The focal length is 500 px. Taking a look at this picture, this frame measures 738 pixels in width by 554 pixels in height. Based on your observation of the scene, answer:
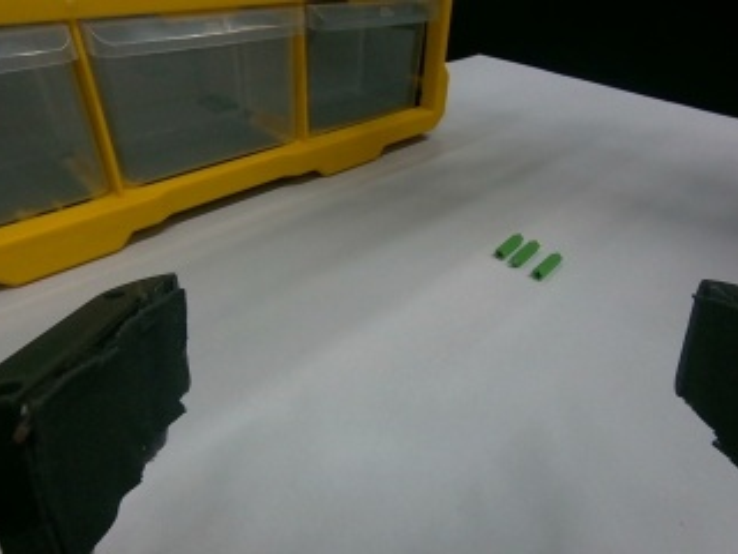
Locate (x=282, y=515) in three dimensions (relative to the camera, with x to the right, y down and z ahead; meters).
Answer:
(-0.026, 0.073, 0.154)

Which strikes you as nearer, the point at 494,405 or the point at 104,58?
the point at 494,405

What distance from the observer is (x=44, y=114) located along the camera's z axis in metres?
0.224

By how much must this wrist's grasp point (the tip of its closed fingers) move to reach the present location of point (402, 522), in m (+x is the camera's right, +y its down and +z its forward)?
(-0.003, 0.069, 0.041)

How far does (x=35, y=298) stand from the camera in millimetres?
229

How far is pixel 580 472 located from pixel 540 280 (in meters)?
0.112

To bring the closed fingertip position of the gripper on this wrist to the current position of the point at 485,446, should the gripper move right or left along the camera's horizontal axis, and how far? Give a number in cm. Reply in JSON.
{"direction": "right", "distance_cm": 2.8}

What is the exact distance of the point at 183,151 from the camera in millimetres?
279

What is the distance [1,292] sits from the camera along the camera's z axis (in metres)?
0.232

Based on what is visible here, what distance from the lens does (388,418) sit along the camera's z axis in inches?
7.29

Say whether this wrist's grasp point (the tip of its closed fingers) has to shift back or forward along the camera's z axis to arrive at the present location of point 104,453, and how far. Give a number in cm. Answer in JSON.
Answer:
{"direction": "back", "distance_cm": 4.5}

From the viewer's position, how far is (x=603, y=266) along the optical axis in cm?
27.4

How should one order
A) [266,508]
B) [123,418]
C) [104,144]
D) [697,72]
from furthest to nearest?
[697,72], [104,144], [266,508], [123,418]

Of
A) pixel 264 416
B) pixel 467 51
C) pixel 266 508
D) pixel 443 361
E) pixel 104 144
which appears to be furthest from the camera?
pixel 467 51

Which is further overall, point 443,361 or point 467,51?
point 467,51

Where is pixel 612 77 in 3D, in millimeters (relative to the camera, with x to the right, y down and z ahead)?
(294, -241, 590)

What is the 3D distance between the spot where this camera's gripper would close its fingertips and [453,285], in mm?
145

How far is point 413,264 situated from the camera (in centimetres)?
26.6

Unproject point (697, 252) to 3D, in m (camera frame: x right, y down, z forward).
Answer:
(0.197, -0.014, 0.291)

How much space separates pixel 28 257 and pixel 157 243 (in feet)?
0.190

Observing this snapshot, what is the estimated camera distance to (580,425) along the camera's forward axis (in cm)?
18.6

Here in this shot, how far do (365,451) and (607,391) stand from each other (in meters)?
0.103

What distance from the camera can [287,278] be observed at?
0.252 m

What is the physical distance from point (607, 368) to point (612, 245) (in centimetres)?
10.8

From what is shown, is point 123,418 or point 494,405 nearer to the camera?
point 123,418

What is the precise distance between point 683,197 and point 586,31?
33.6 centimetres

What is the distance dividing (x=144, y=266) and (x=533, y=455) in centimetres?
20.0
